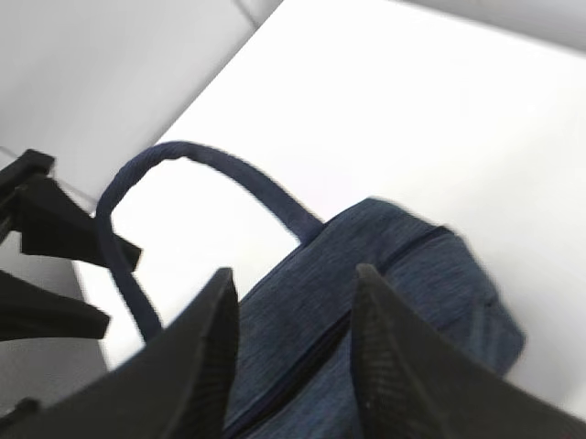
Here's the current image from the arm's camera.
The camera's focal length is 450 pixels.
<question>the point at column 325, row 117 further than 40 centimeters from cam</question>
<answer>yes</answer>
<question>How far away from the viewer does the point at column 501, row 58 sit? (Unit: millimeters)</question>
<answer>approximately 531 millimeters</answer>
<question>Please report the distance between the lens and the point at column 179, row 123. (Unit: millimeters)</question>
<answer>approximately 818 millimeters</answer>
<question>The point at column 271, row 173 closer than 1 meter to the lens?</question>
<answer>yes</answer>
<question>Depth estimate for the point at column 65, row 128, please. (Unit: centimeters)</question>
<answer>approximately 73 centimeters</answer>
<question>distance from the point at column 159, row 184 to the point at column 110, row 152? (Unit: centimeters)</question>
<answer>approximately 12 centimeters</answer>
